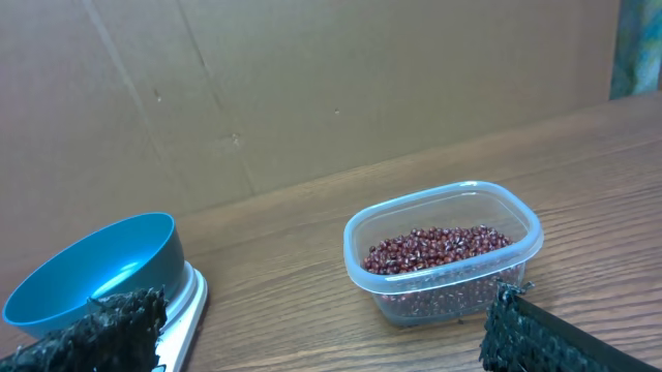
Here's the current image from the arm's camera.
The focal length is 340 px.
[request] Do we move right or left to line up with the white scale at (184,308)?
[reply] left
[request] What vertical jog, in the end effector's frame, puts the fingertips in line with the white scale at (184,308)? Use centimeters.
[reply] down by 20 cm
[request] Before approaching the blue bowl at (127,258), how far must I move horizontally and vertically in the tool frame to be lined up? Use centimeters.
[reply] left by 26 cm / down by 19 cm
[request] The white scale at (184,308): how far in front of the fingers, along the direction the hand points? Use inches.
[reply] approx. 8 in
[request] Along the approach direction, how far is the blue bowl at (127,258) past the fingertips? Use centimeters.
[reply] approx. 28 cm
